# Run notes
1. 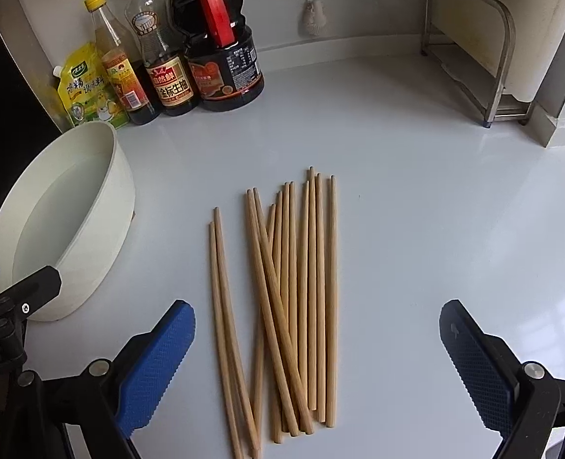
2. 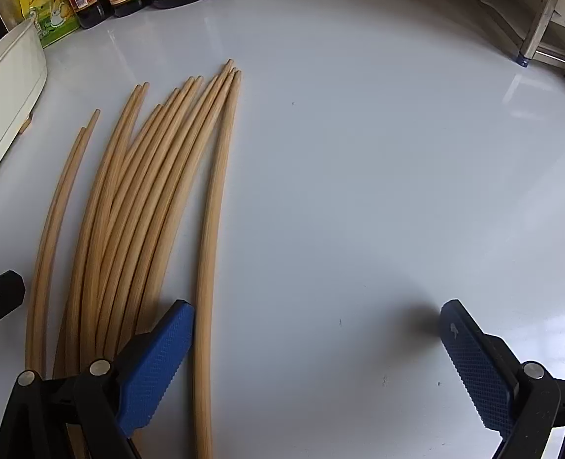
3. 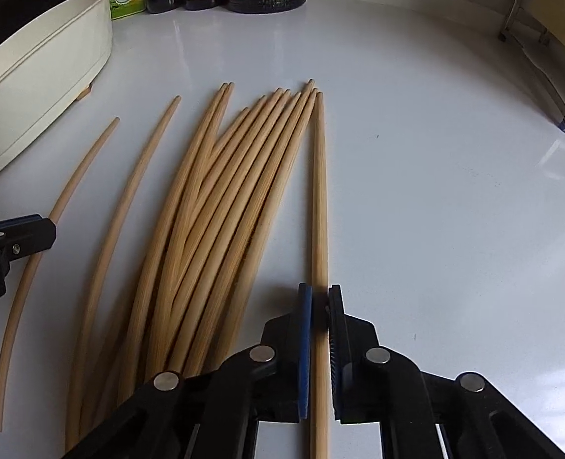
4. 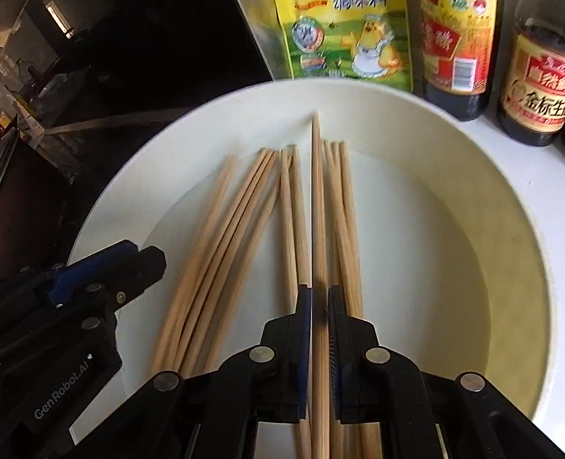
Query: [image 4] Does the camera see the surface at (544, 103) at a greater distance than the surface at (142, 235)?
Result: Nope
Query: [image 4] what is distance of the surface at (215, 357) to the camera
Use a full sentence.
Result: The surface at (215, 357) appears at a camera distance of 17 centimeters.
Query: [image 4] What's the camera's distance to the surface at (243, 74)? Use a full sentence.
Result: The camera is separated from the surface at (243, 74) by 27 centimeters.
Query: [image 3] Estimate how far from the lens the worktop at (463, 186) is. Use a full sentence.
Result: From the look of it, the worktop at (463, 186) is 16 centimeters from the camera.
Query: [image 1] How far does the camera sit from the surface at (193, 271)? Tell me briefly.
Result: The depth at the surface at (193, 271) is 29 centimeters.
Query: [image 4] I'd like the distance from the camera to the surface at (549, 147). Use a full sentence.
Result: The surface at (549, 147) lies at roughly 18 centimeters from the camera.
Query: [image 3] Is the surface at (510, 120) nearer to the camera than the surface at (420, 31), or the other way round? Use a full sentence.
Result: Between the surface at (420, 31) and the surface at (510, 120), the lens is nearest to the surface at (510, 120).
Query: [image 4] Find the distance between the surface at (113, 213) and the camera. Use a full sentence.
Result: From the lens, the surface at (113, 213) is about 21 centimeters away.
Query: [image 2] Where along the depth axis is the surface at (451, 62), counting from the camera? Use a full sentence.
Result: The camera sees the surface at (451, 62) at a depth of 18 centimeters.
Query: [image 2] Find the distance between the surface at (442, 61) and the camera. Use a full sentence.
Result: The estimated depth of the surface at (442, 61) from the camera is 18 centimeters.
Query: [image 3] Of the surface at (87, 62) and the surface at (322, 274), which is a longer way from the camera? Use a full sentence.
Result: Comparing how far the surface at (87, 62) and the surface at (322, 274) are from the camera, the farther is the surface at (87, 62).
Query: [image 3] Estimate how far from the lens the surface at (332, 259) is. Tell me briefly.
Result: The surface at (332, 259) is at a depth of 14 centimeters.
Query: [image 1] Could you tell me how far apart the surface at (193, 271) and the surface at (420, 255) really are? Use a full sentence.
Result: The surface at (420, 255) lies at a distance from the surface at (193, 271) of about 22 centimeters.
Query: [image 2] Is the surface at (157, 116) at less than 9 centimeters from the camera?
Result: Nope
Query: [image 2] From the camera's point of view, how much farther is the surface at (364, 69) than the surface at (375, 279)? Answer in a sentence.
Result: The depth of the surface at (364, 69) minus the depth of the surface at (375, 279) comes out to 6 centimeters.
